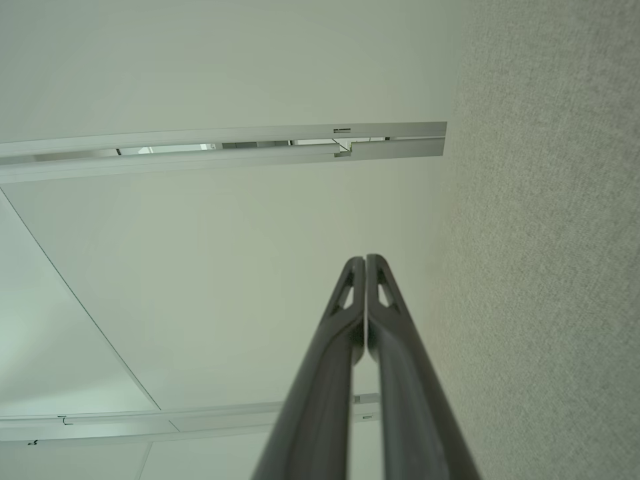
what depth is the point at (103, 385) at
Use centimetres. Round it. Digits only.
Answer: 121
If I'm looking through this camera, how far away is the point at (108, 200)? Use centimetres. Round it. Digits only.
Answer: 81
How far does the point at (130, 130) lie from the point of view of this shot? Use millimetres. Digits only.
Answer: 716
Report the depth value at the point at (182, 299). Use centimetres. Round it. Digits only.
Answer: 98
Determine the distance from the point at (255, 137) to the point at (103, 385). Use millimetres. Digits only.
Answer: 1079
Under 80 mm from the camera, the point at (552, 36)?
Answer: No.
